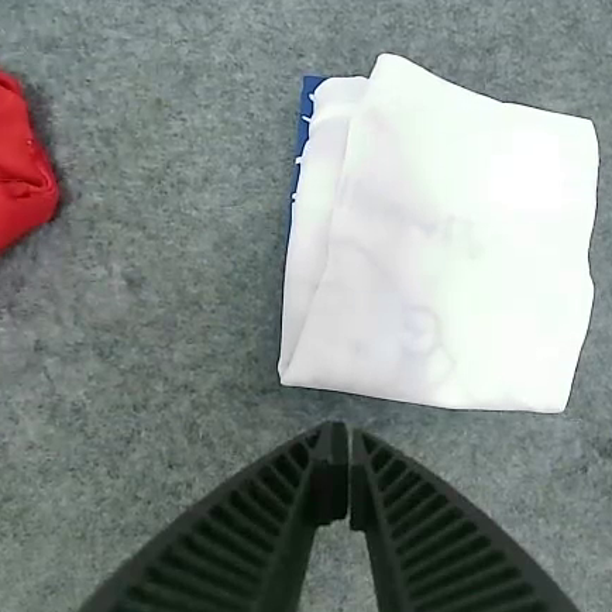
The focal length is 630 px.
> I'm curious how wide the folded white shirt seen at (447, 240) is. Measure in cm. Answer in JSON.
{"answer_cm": 14.9}
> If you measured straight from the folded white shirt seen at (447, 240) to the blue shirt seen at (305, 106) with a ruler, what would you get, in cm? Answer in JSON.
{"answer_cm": 11.7}
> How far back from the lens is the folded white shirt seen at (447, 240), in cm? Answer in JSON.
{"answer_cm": 30.2}
